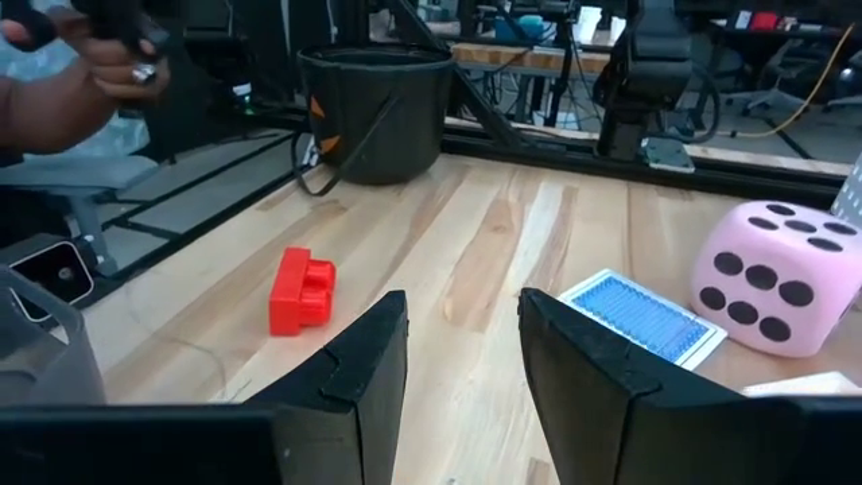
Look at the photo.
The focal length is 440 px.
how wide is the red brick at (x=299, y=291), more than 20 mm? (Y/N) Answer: Y
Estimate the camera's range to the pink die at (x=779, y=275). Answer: 26.4 cm
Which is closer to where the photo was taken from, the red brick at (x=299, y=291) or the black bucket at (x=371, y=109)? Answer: The red brick
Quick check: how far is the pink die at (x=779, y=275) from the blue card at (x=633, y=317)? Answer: 8.6 cm
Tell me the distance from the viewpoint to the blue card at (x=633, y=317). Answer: 29.1 cm
